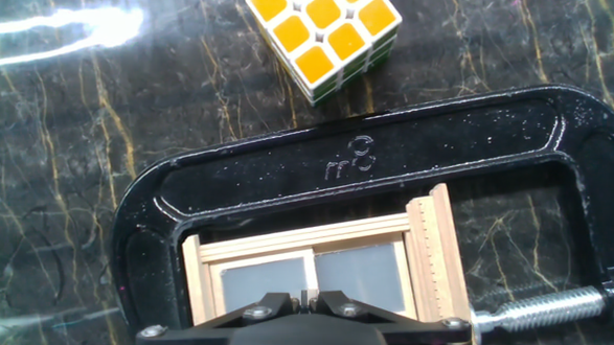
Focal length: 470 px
Q: what is distance of the spot at (x=4, y=96) to the camera
Give it in mm.
A: 287
Q: how much deeper in the frame is the spot at (x=273, y=211) than the spot at (x=305, y=55)
Give it in mm.
A: 37
Q: How far away does the spot at (x=504, y=112) sit from the point where this was shot in mm?
A: 260
Q: Work out how far the spot at (x=589, y=131) is from the camera's viewpoint. Give it in mm.
A: 254
Q: please estimate depth for the spot at (x=387, y=182)
Give it in mm.
A: 258
Q: From this vantage point, how far off is the spot at (x=283, y=120) in mm?
A: 277
